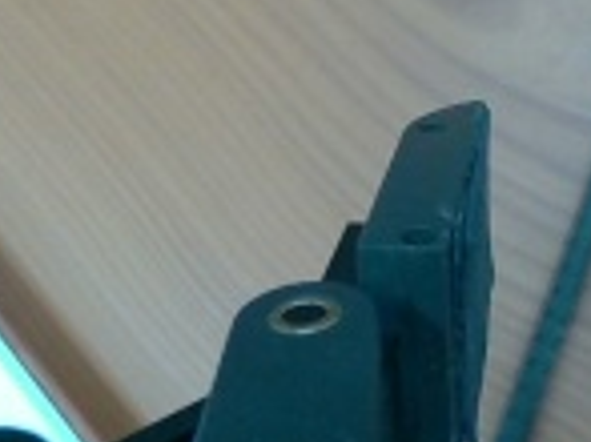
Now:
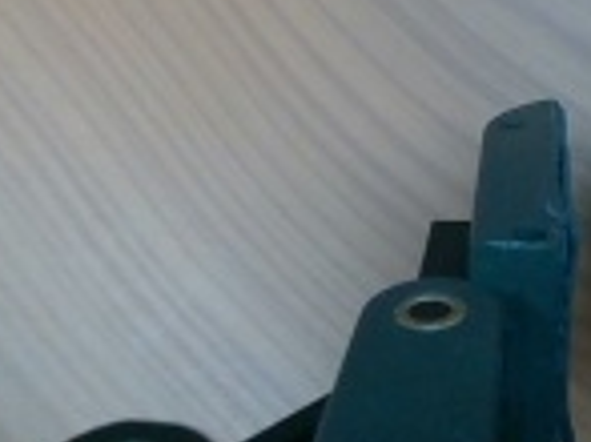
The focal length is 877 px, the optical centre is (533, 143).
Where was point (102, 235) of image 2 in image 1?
[187, 255]
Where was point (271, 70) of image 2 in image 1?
[292, 151]
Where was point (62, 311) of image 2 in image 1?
[161, 302]
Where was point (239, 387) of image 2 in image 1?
hidden
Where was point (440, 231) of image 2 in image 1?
on the gripper
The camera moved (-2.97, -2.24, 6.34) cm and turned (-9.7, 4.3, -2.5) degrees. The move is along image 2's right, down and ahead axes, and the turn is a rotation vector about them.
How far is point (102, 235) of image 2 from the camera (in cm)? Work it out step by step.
Same point in image 1: (187, 255)
Lens distortion: small
Corrected for the turn = (187, 255) rotated by (9.7, -4.3, 2.5) degrees = (109, 90)
Shift in y = 90 - 235 = -145 px
Pixels from centre = 90 - 143 = -53 px
Depth = (focal length * move down - pixels from centre * move ahead) / shift = (877 * (-2.24) - (-53) * 6.34) / (-145) = (-1964.48 - (-336.02)) / (-145) = -1628.46 / (-145) = 11.2 cm
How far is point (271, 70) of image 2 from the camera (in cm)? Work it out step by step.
Same point in image 1: (292, 151)
Lens distortion: small
Corrected for the turn = (292, 151) rotated by (9.7, -4.3, 2.5) degrees = (219, -13)
Shift in y = -13 - 70 = -83 px
Pixels from centre = -13 - 143 = -156 px
Depth = (focal length * move down - pixels from centre * move ahead) / shift = (877 * (-2.24) - (-156) * 6.34) / (-83) = (-1964.48 - (-989.04)) / (-83) = -975.44 / (-83) = 11.8 cm
